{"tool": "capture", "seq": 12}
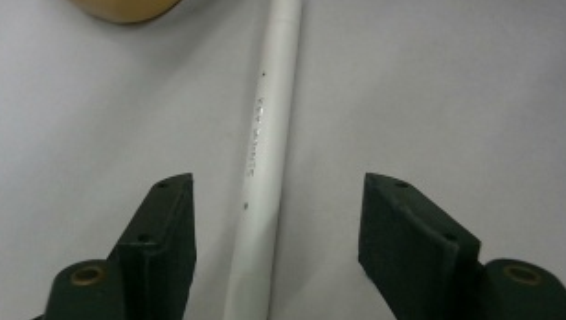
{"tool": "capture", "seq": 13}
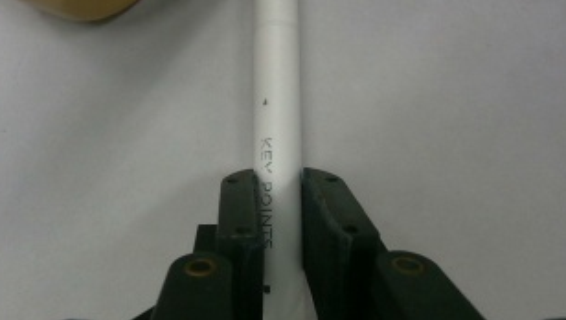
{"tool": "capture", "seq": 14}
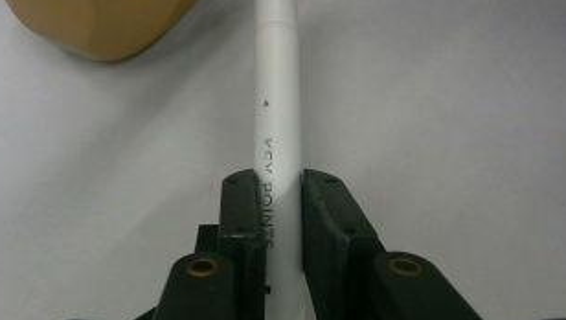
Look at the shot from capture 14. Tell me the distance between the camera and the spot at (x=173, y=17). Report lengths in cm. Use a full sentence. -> The camera is separated from the spot at (x=173, y=17) by 14.2 cm.
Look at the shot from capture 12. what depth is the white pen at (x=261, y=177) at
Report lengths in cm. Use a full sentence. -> Measured from the camera, the white pen at (x=261, y=177) is 12.6 cm away.
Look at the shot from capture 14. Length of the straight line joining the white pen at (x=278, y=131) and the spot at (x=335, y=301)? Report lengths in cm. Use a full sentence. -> distance from the white pen at (x=278, y=131) to the spot at (x=335, y=301) is roughly 4.1 cm
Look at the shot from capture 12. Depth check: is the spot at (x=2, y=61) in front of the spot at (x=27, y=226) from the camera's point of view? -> no
